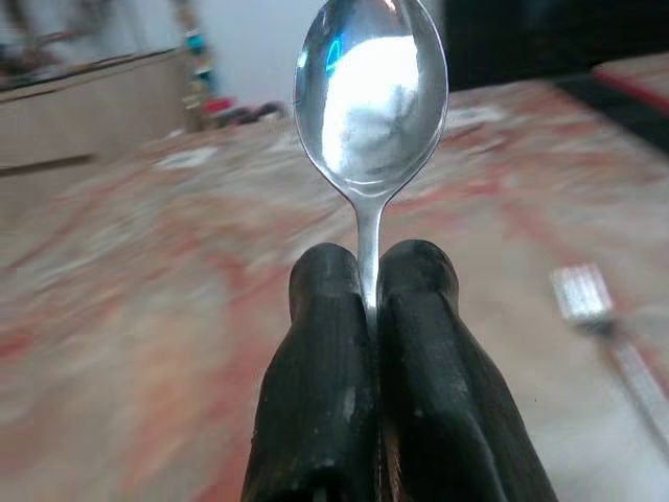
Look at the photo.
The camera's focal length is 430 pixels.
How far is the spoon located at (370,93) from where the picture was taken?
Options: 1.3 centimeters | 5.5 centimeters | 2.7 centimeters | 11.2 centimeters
11.2 centimeters
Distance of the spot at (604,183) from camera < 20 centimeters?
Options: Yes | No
No
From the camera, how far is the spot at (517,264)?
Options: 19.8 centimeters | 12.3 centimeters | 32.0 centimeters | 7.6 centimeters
32.0 centimeters
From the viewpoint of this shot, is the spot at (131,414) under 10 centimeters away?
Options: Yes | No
No
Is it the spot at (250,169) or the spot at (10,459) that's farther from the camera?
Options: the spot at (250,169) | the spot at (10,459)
the spot at (250,169)
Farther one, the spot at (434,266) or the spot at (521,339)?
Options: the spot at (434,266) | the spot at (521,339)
the spot at (521,339)
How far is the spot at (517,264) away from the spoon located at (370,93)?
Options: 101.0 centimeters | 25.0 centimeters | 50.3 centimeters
25.0 centimeters
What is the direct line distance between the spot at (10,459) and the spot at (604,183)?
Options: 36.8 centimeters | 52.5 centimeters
52.5 centimeters
